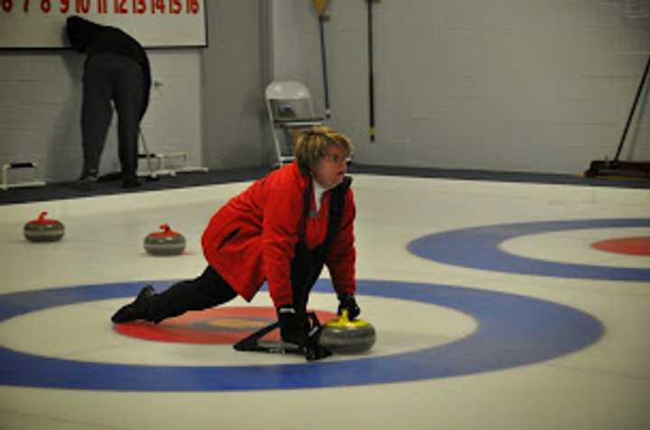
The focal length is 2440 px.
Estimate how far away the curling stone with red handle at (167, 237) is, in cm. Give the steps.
Opposite edges: (143, 241), (186, 241)
Actual size ≈ 24.6 cm
Size in the image = 186 − 143 = 43 px
Depth = focal length × actual size / size in the image = 2440 × 24.6 / 43 = 1395.9 cm
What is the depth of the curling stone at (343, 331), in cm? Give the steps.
Opposite edges: (318, 333), (376, 333)
Actual size ≈ 20.8 cm
Size in the image = 376 − 318 = 58 px
Depth = focal length × actual size / size in the image = 2440 × 20.8 / 58 = 875.0 cm
